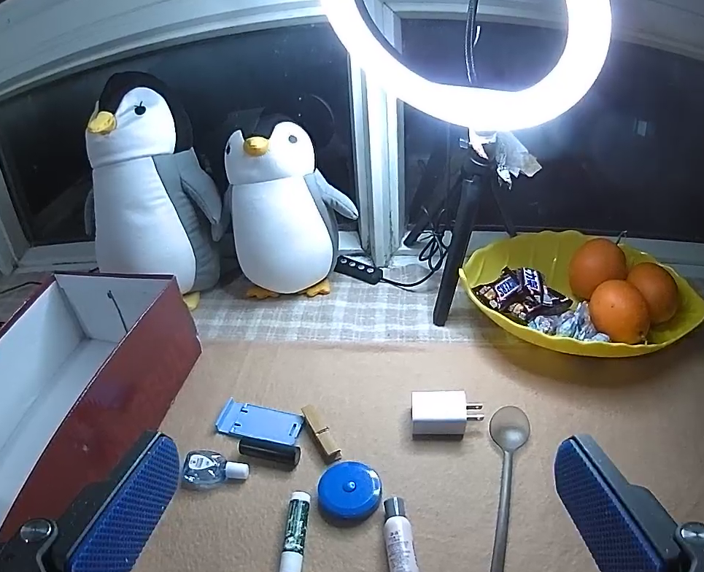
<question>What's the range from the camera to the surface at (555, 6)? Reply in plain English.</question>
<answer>The camera is separated from the surface at (555, 6) by 379 mm.</answer>
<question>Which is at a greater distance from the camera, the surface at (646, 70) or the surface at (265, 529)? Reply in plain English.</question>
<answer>Given the surface at (646, 70) and the surface at (265, 529), the farther one from the lens is the surface at (646, 70).</answer>
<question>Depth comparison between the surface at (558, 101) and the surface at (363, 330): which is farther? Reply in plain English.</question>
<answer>Of the surface at (558, 101) and the surface at (363, 330), the one with the larger depth is the surface at (363, 330).</answer>
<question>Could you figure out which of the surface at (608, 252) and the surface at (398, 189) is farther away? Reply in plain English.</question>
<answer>Checking the surface at (608, 252) against the surface at (398, 189), the farther from the camera turns out to be the surface at (398, 189).</answer>
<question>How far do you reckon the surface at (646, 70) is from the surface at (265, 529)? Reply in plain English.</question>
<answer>The estimated distance from the surface at (265, 529) to the surface at (646, 70) is 665 mm.</answer>
